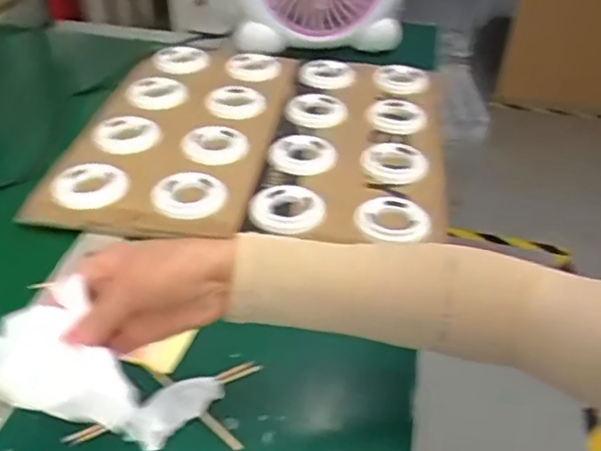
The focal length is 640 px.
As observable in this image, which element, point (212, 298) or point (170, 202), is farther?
point (170, 202)

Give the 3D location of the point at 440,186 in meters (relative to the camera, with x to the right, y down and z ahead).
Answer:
(0.163, -0.045, 0.742)

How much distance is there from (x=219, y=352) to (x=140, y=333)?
122 millimetres

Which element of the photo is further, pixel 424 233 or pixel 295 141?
pixel 295 141

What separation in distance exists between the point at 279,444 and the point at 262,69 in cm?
63.9

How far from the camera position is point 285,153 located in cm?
76.4

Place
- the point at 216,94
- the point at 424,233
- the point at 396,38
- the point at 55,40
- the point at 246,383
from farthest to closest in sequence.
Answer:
the point at 55,40 → the point at 396,38 → the point at 216,94 → the point at 424,233 → the point at 246,383

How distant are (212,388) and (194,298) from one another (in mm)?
125

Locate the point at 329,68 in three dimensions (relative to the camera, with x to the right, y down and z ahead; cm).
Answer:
(4.5, -24.3, 99.0)

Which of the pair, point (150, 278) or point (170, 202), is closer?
point (150, 278)

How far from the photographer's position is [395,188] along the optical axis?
0.73m

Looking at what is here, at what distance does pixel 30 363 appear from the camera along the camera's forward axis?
37.4 centimetres

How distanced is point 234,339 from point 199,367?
40 millimetres

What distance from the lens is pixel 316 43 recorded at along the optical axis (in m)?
1.09

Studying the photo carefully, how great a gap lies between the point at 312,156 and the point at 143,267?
42.0cm

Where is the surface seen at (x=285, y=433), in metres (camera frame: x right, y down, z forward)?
(-0.011, 0.153, 0.470)

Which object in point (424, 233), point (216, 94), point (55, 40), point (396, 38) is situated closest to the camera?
point (424, 233)

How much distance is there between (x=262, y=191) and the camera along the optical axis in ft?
2.27

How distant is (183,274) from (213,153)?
0.39 meters

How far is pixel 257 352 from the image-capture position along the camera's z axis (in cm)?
52.1

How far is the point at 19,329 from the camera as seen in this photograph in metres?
0.38

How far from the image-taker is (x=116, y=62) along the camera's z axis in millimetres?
1347

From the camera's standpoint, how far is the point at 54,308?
391 mm
